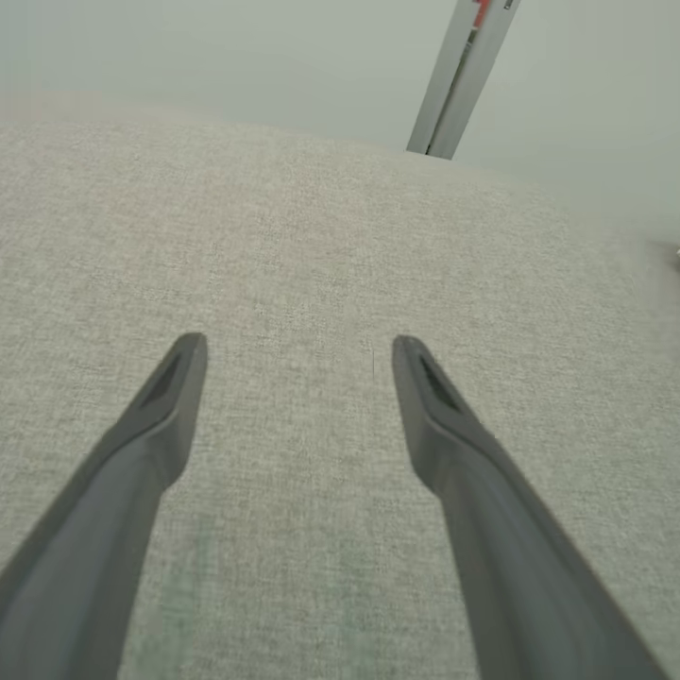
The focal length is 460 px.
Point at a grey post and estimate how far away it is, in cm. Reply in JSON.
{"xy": [463, 76], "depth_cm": 63.8}
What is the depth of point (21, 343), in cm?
18.1
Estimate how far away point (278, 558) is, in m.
0.14
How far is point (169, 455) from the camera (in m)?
0.08
